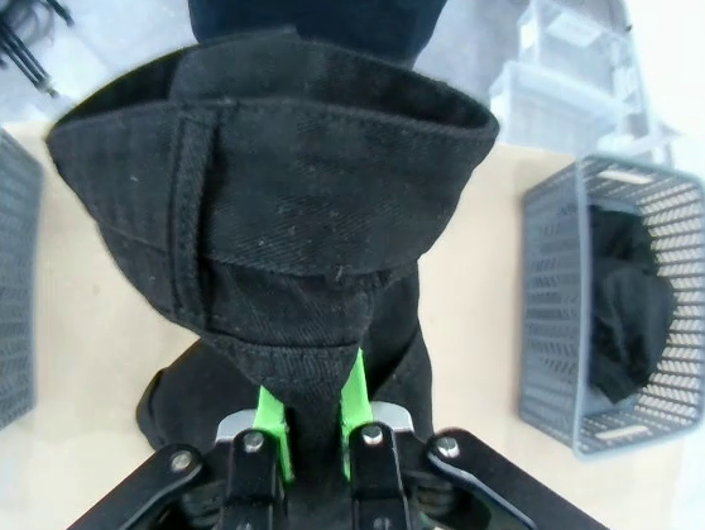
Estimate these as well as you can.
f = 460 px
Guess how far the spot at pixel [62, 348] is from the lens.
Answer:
Around 41.3 cm.
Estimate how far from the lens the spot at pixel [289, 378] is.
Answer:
Its depth is about 11.0 cm.
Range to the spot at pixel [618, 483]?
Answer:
Close to 52.2 cm.
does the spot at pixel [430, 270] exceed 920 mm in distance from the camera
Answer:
no
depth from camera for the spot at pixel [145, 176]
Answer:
Around 10.3 cm.
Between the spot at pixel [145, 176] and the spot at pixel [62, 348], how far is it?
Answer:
Looks like 41.6 cm.
